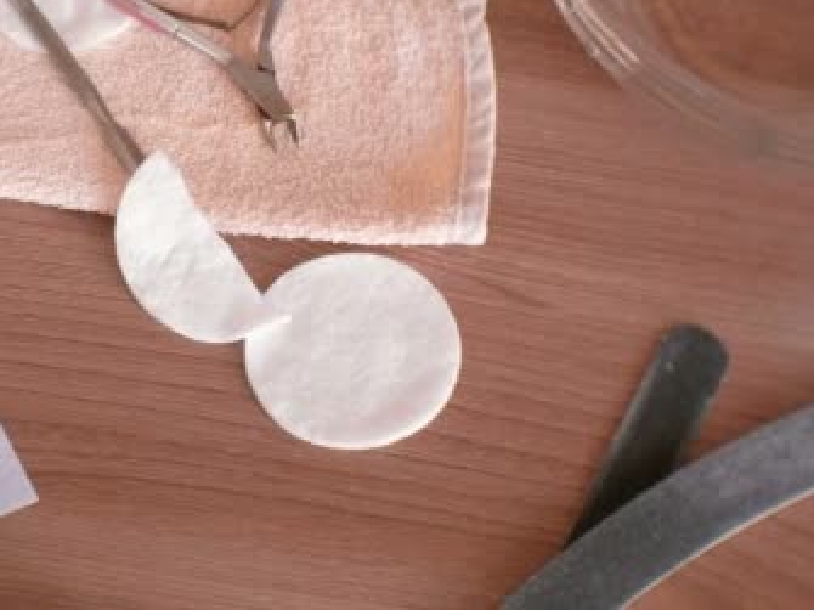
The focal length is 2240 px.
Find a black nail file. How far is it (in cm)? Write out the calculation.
Position in the image: (657, 421)
Opposite edges: (572, 540), (710, 334)
Size in the image = √((710 − 572)² + (540 − 334)²) = 248 px
Real size ≈ 6.8 cm
Depth = focal length × real size ÷ size in the image = 2240 × 6.8 ÷ 248 = 61.4 cm
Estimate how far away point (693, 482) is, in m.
0.59
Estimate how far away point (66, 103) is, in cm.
64.5
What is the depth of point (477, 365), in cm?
62.0
